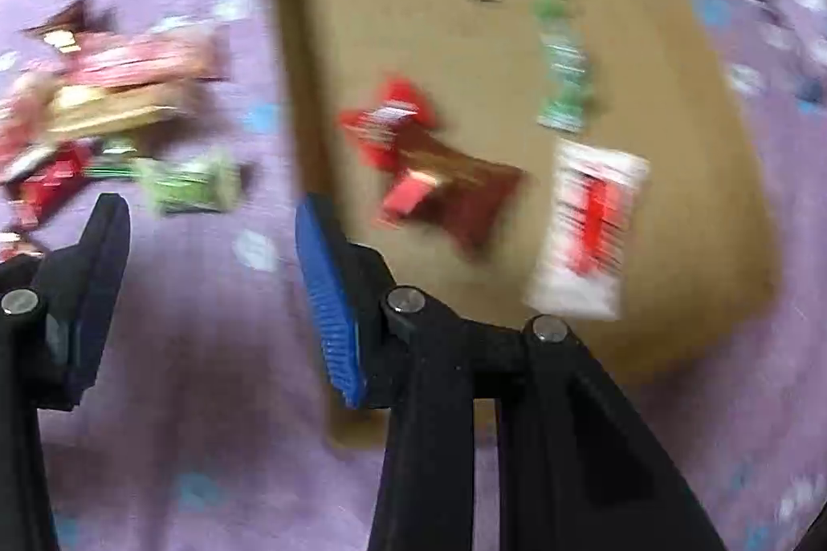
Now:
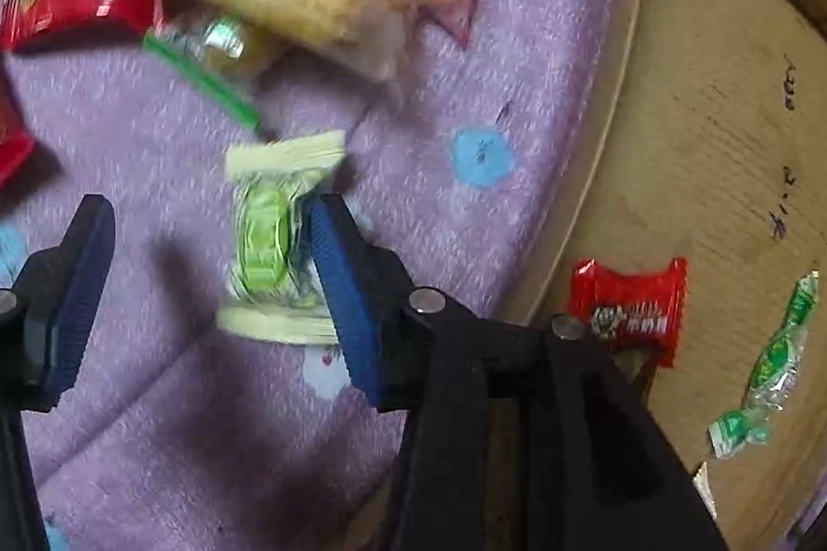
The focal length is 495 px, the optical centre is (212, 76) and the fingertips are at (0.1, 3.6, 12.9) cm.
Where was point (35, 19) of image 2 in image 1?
[34, 204]
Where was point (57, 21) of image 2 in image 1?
[45, 194]
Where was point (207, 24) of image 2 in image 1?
[110, 145]
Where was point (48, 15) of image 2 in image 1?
[39, 195]
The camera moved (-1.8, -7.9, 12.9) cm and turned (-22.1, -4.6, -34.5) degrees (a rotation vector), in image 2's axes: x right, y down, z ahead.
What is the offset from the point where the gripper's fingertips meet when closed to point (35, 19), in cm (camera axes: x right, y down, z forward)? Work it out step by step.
In image 1: (34, 204)
Lens distortion: small
Corrected for the turn = (34, 204) rotated by (22.1, 4.6, 34.5) degrees = (89, -90)
Shift in y = -90 − 19 = -109 px
Pixels from centre = -90 − 76 = -166 px
Depth = (focal length × move down − pixels from centre × move ahead) / shift = (495 × (-7.9) − (-166) × 12.9) / (-109) = (-3910.5 − (-2141.4)) / (-109) = -1769.1 / (-109) = 16.2 cm
Right of the camera ≈ -6.1 cm
Down from the camera ≈ -1.9 cm
From the fingertips = (right, down, depth) − fingertips = (-6.1, -1.9, 16.2) − (0.1, 3.6, 12.9) = (-6.2, -5.5, 3.3) cm
Would closing now pinch that exact spot? no
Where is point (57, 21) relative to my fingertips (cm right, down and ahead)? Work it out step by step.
In image 1: (45, 194)
Lens distortion: small
Corrected for the turn = (45, 194) rotated by (22.1, 4.6, 34.5) degrees = (103, -92)
Shift in y = -92 − 21 = -113 px
Pixels from centre = -92 − 76 = -168 px
Depth = (focal length × move down − pixels from centre × move ahead) / shift = (495 × (-7.9) − (-168) × 12.9) / (-113) = (-3910.5 − (-2167.2)) / (-113) = -1743.3 / (-113) = 15.4 cm
Right of the camera ≈ -5.0 cm
Down from the camera ≈ -1.8 cm
From the fingertips = (right, down, depth) − fingertips = (-5.0, -1.8, 15.4) − (0.1, 3.6, 12.9) = (-5.1, -5.4, 2.5) cm
Would closing now pinch that exact spot? no
